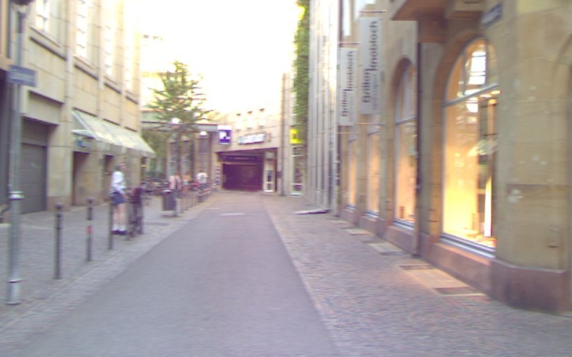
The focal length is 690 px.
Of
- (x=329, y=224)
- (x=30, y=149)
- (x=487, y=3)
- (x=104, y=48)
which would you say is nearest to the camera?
(x=487, y=3)

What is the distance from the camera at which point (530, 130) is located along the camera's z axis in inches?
302

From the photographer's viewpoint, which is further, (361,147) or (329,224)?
(361,147)

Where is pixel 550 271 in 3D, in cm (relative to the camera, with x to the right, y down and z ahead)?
(280, 94, 752)

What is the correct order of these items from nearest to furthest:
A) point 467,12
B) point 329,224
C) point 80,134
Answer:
point 467,12, point 329,224, point 80,134

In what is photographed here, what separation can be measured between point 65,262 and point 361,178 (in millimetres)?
10221

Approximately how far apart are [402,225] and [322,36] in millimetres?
16285

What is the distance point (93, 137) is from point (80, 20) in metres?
4.96

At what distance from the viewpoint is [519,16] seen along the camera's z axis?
7720mm

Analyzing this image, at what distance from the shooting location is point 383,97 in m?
15.5

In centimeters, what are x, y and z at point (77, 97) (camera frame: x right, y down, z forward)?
(-845, -317, 2747)

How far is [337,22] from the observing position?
2381cm

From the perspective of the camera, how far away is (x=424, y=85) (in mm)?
11855

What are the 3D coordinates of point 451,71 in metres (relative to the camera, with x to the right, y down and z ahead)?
(2.72, -1.70, 11.58)

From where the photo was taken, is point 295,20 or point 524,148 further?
point 295,20

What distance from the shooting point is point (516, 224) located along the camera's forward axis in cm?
778

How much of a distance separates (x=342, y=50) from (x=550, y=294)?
1333 cm

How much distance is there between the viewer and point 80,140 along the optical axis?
28875mm

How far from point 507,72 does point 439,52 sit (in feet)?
10.4

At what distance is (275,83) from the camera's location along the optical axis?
4791 centimetres

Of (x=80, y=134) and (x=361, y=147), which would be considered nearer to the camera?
(x=361, y=147)

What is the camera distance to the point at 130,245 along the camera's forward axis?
13.8 m

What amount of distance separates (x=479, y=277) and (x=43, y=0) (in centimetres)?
1962
